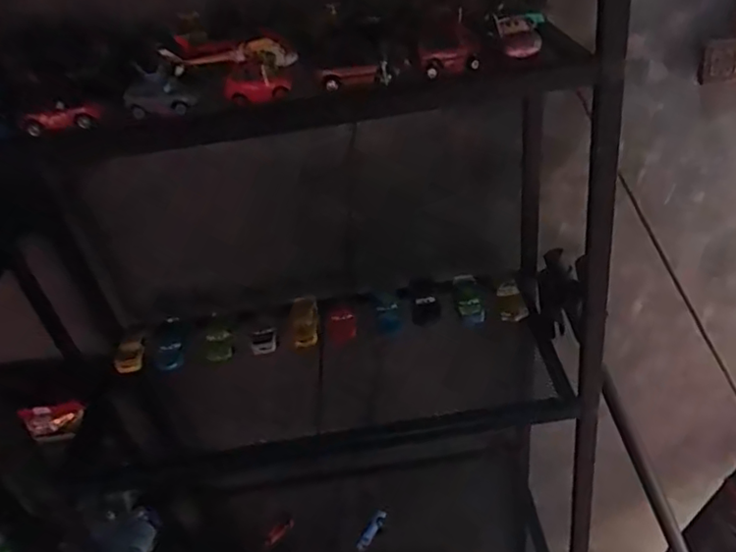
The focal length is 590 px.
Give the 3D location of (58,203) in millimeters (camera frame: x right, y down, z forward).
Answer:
(-360, -84, 718)

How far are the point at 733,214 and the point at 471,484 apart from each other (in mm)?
677

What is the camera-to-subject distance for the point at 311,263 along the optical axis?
0.782 metres

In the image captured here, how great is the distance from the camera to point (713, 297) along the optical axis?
0.852 m

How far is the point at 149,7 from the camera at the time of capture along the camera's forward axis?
2.044ft

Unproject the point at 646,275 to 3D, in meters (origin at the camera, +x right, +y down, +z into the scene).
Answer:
(0.417, -0.001, 0.857)

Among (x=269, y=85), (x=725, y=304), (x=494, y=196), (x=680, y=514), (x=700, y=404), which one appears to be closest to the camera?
(x=269, y=85)

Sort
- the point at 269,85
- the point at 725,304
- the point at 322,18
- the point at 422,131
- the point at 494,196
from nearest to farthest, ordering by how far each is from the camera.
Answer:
1. the point at 269,85
2. the point at 322,18
3. the point at 422,131
4. the point at 494,196
5. the point at 725,304

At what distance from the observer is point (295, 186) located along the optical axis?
0.711 metres

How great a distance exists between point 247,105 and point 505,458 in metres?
0.859

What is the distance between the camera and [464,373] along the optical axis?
3.188 feet

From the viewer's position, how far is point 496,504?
1144 mm

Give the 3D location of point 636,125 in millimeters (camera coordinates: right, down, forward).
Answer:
(334, -188, 713)

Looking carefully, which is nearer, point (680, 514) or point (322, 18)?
point (322, 18)

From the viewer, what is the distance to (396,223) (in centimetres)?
74.6

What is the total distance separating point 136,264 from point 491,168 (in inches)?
19.73

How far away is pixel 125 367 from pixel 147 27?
396 millimetres

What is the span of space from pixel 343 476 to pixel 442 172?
63.9 centimetres

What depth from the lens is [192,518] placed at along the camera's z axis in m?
1.075

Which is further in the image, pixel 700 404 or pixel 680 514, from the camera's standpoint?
pixel 680 514

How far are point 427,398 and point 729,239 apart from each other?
518mm

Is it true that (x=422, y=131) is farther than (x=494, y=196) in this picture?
No

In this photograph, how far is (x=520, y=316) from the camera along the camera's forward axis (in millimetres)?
718
